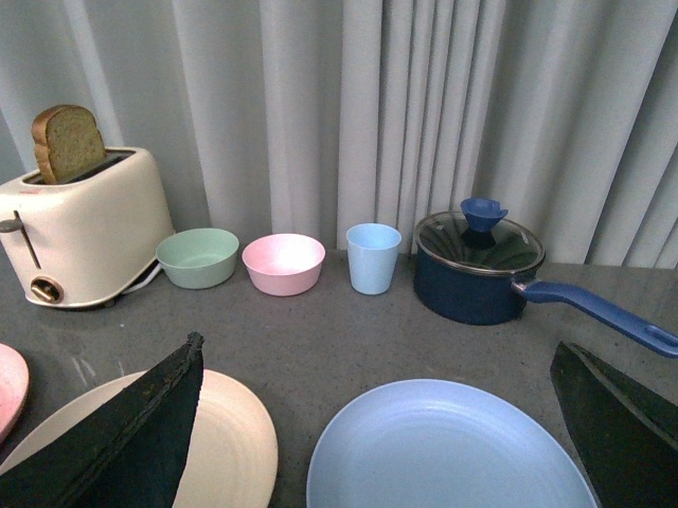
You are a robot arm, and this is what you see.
Operator: If you covered the half of the photo that does show the part of the cream plate at (231, 466), which half would stay visible, right or left?
Robot: right
Operator: Left or right: which direction should I push the cream plate at (231, 466) to close its gap with the photo's centre line?
Robot: right
